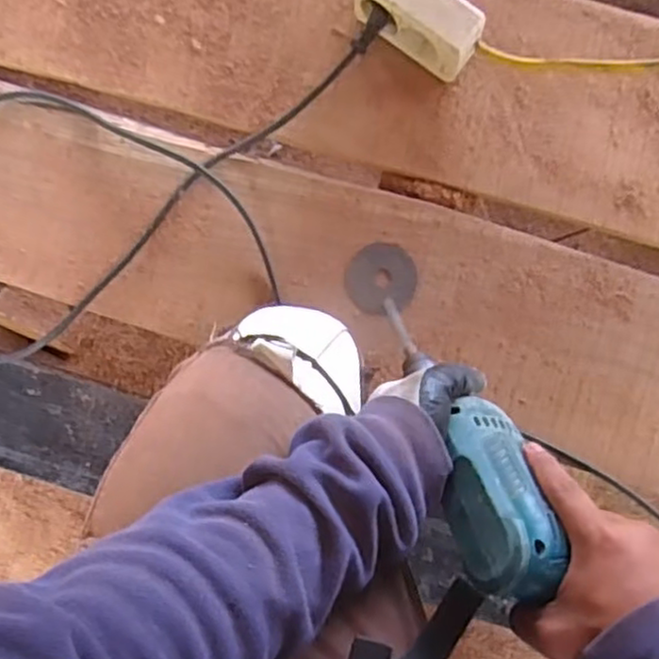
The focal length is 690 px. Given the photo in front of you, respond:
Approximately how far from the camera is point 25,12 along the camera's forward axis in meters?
0.689

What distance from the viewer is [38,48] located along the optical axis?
682 millimetres

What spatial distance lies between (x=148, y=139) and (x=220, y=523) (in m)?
0.420

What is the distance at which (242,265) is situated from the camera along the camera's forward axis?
25.05 inches

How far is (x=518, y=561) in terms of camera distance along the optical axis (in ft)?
1.200

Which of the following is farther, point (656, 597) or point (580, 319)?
point (580, 319)

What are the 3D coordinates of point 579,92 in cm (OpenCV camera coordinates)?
(22.5, -20.7, 67.2)

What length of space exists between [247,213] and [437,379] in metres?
0.268

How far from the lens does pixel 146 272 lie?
0.639 m

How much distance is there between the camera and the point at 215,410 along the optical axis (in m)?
0.455

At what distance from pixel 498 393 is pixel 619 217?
195 mm

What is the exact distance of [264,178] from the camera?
2.140 ft

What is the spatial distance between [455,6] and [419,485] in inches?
16.30

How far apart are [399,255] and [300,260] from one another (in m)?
0.090

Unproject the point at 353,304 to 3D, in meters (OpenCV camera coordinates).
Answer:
(0.021, -0.018, 0.634)

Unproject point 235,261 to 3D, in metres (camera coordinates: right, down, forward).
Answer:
(-0.085, -0.057, 0.637)

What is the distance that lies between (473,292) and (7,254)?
0.424m

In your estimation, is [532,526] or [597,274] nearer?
[532,526]

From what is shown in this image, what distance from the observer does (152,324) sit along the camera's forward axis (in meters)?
0.630

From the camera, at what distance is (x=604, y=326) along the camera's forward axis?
2.085 ft

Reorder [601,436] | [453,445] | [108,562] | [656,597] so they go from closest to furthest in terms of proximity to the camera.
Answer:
[108,562] → [656,597] → [453,445] → [601,436]

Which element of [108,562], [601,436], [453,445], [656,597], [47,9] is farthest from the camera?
[47,9]

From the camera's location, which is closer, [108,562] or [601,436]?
[108,562]
